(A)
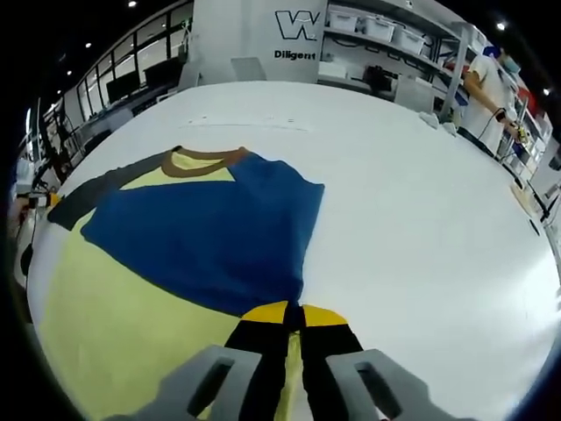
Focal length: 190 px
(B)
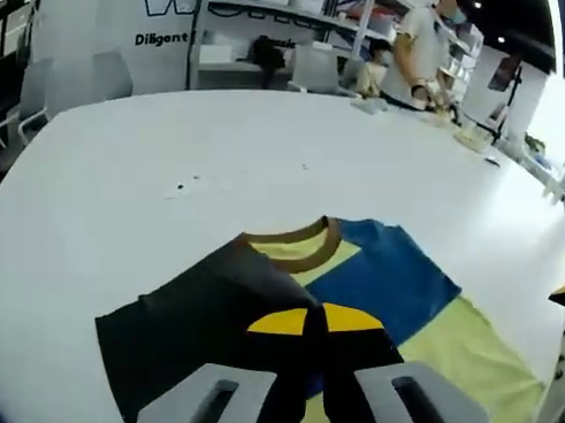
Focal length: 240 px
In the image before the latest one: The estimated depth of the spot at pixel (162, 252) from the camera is 13cm.
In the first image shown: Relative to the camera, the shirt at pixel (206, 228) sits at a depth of 15cm.
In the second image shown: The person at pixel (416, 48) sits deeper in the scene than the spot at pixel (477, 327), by 79cm.
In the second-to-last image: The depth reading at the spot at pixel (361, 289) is 13cm.
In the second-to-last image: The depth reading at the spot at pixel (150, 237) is 14cm.
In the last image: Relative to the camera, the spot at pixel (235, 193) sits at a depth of 36cm.
